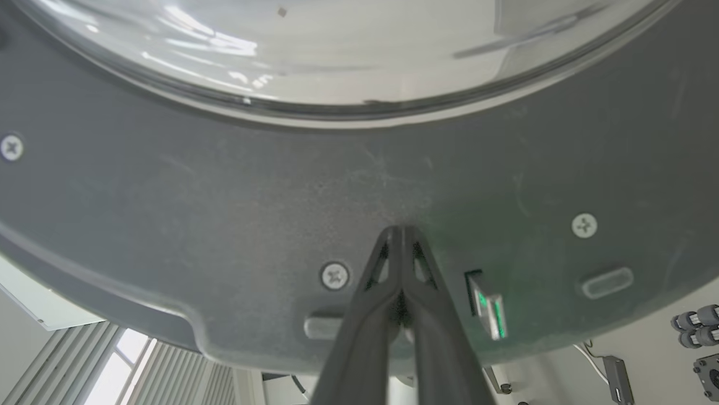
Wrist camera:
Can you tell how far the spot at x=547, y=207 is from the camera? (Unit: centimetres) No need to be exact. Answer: Roughly 11 cm
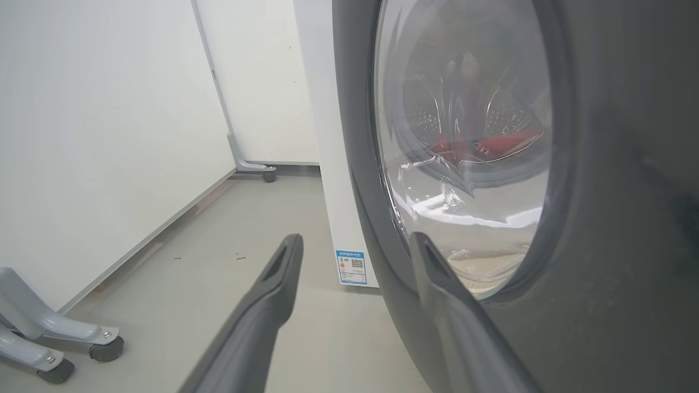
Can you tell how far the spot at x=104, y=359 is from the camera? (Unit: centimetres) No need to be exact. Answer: Roughly 55 cm
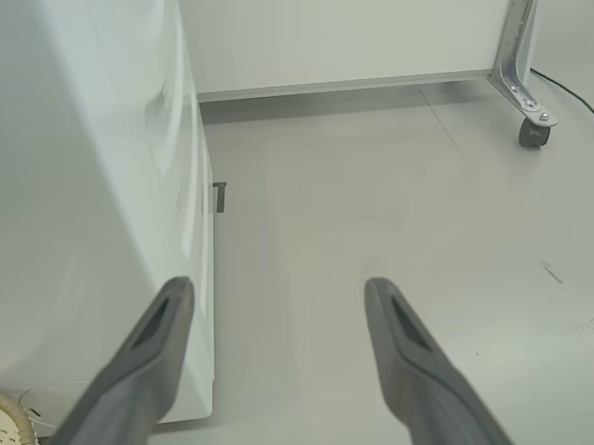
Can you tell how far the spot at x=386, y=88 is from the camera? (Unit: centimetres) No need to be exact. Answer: Roughly 96 cm
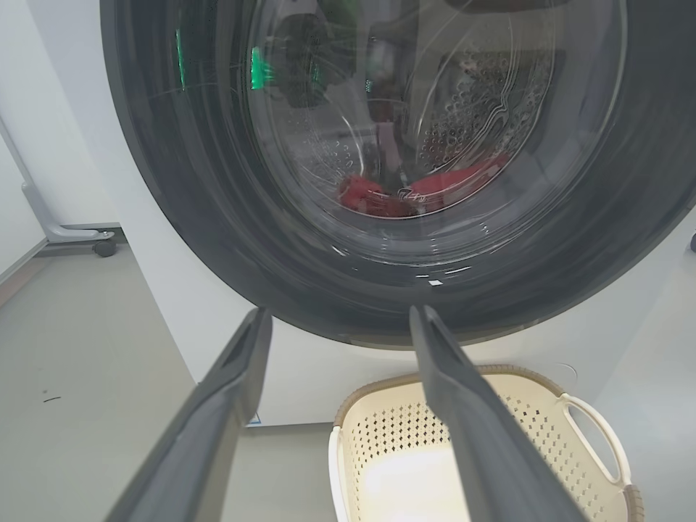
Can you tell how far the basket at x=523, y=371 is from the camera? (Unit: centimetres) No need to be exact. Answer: Roughly 43 cm
